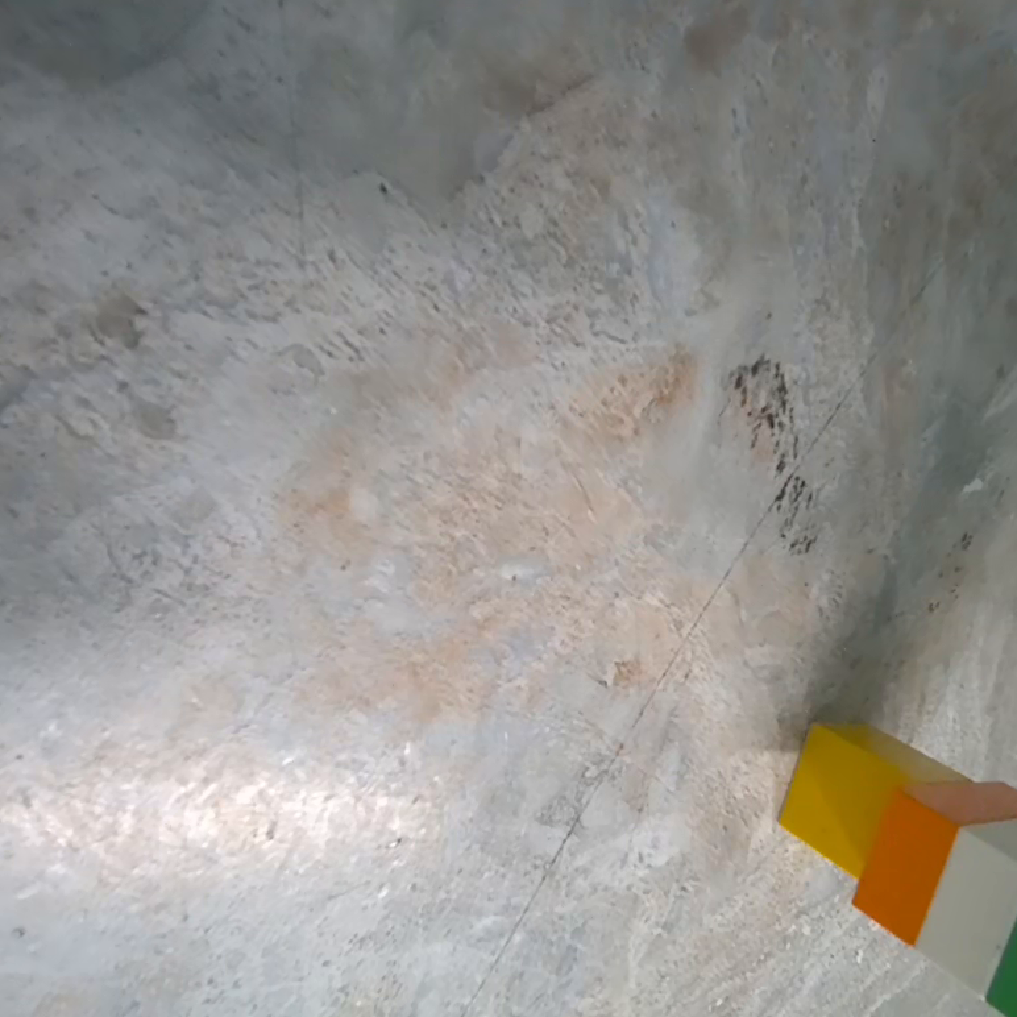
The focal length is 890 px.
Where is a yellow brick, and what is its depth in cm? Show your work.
Location: (852, 769)
Endpoints: (833, 860), (895, 740)
Apparent span = sqrt((895 - 833)**2 + (860 - 740)**2) = 135 px
Real span ~ 3.7 cm
Distance from the camera = focal length * real span / apparent span = 890 * 3.7 / 135 = 24.4 cm
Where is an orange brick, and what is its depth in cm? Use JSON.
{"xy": [932, 813], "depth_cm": 22.5}
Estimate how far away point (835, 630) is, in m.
0.26
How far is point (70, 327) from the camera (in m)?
0.12
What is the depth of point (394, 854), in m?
0.18
